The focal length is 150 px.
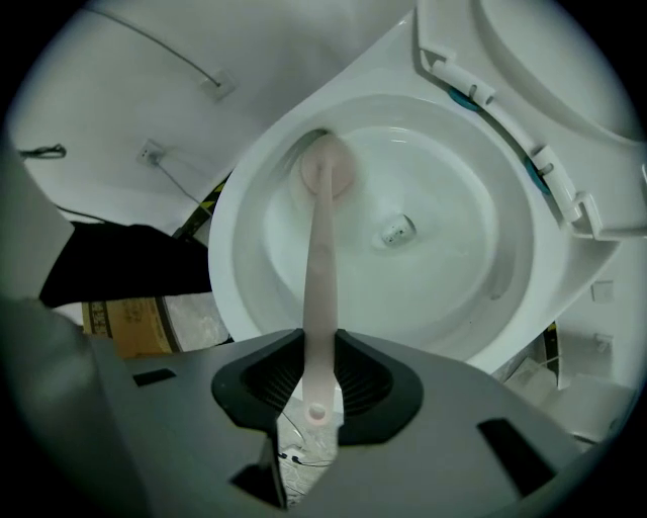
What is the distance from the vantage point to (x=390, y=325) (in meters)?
0.188

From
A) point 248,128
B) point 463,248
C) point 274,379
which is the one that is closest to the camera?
point 274,379

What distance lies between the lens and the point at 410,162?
0.693ft

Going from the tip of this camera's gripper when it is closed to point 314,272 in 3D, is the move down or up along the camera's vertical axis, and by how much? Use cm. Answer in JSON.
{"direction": "up", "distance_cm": 4.2}

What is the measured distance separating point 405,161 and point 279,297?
291 millimetres

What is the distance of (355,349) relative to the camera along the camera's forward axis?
0.256 ft

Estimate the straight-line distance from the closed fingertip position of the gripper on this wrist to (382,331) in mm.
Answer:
127

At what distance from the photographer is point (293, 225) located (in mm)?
227

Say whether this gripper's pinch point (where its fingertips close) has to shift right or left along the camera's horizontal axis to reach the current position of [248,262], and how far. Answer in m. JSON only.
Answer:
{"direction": "left", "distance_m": 0.084}

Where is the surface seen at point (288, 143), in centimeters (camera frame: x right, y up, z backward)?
(-4.3, 14.3, -16.2)

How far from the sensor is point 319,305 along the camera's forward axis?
0.359ft

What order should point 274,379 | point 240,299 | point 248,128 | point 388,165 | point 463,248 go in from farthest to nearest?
point 248,128, point 388,165, point 463,248, point 240,299, point 274,379

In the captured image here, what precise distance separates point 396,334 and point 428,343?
0.137ft

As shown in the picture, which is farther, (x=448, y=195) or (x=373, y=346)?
(x=448, y=195)

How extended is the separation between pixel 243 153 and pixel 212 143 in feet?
0.499

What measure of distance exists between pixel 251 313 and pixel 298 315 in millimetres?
69

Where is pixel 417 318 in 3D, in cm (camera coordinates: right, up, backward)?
(12.6, -8.1, -17.9)

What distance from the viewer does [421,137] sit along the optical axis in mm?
176

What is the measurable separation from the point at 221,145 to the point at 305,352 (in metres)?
0.782

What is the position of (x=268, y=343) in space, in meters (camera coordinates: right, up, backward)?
(-0.032, -0.050, -0.080)

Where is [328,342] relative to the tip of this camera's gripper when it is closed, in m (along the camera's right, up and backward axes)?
(0.010, -0.008, 0.005)

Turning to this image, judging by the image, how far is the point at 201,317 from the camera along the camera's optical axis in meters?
0.658

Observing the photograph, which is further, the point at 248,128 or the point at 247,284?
the point at 248,128

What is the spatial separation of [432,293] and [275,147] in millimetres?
281

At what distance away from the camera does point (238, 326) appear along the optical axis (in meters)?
0.132

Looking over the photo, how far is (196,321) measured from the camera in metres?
0.657

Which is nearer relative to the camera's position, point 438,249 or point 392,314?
point 392,314
